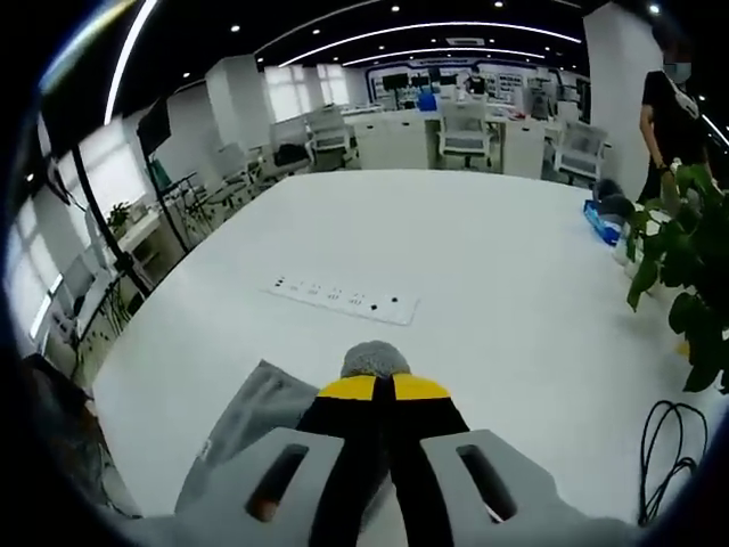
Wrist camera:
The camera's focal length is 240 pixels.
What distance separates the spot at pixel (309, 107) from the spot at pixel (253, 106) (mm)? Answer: 2151
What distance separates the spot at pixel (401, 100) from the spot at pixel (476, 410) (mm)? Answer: 6076
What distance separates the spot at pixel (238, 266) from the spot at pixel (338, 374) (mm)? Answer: 390
